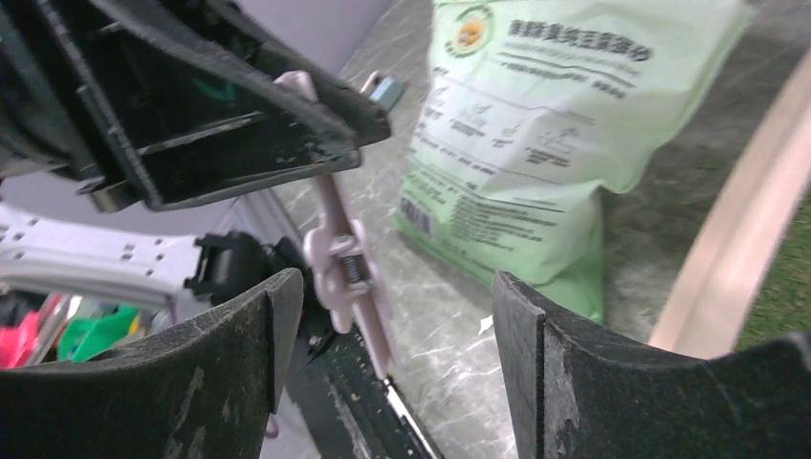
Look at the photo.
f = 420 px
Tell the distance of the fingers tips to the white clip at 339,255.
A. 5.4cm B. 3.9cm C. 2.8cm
C. 2.8cm

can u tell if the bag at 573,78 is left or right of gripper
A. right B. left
A. right

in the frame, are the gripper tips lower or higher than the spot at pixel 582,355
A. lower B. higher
B. higher

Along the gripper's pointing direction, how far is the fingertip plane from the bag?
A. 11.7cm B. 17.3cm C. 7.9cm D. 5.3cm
B. 17.3cm

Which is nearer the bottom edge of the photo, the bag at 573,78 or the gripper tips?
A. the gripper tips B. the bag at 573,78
A. the gripper tips

